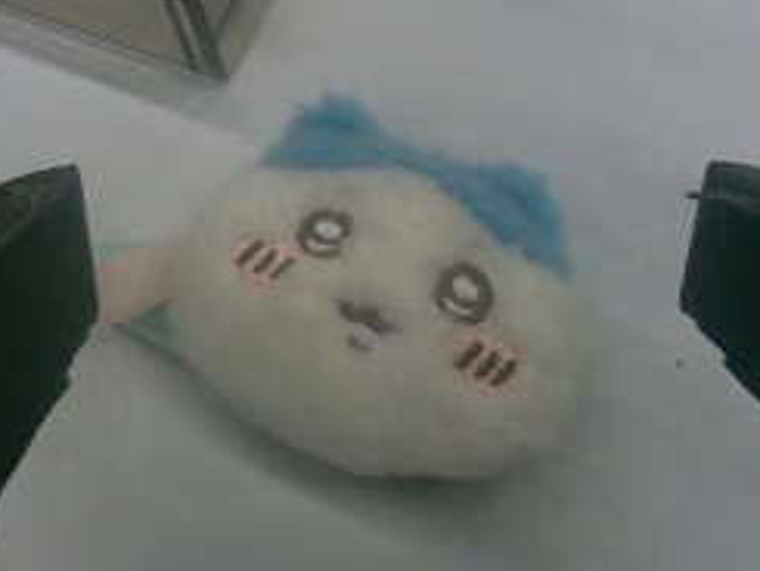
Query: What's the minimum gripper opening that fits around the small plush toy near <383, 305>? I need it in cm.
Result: 6.1 cm.
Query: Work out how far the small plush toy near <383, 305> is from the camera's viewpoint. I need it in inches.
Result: 3.4 in.
